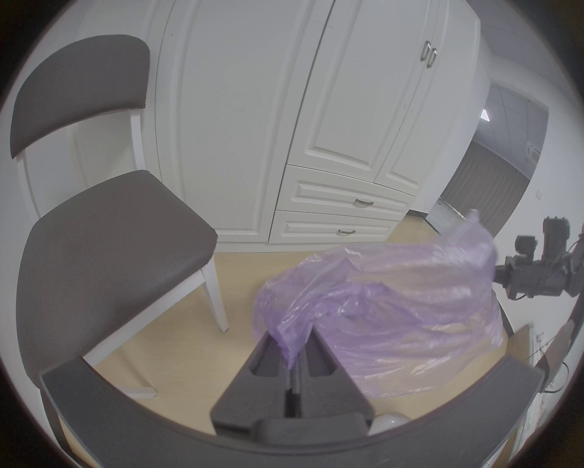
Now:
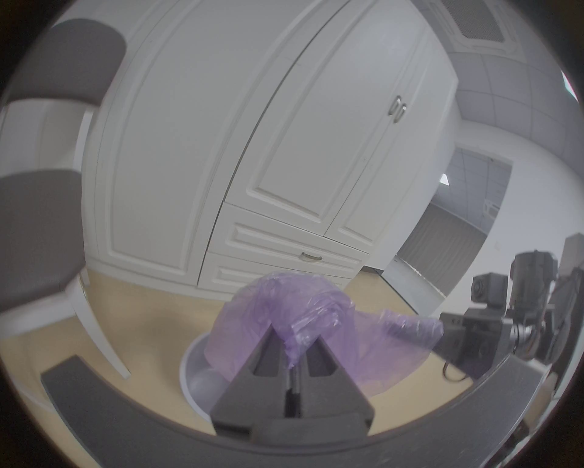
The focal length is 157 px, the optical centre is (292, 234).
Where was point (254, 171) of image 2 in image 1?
[310, 133]
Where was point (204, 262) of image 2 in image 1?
[273, 219]
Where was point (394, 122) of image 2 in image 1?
[427, 67]
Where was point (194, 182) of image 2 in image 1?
[258, 151]
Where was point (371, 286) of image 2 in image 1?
[416, 230]
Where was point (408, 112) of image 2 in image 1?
[438, 56]
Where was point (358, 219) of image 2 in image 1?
[404, 164]
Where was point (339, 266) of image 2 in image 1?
[388, 209]
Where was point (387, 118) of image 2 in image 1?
[421, 63]
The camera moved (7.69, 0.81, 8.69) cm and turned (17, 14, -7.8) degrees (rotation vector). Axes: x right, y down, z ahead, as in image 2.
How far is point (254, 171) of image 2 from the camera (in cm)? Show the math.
Same point in image 1: (310, 133)
Lens distortion: too large to triangulate
Estimated depth ≈ 41.6 cm
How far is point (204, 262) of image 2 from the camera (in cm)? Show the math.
Same point in image 1: (273, 219)
Lens distortion: too large to triangulate
Estimated depth ≈ 50.1 cm
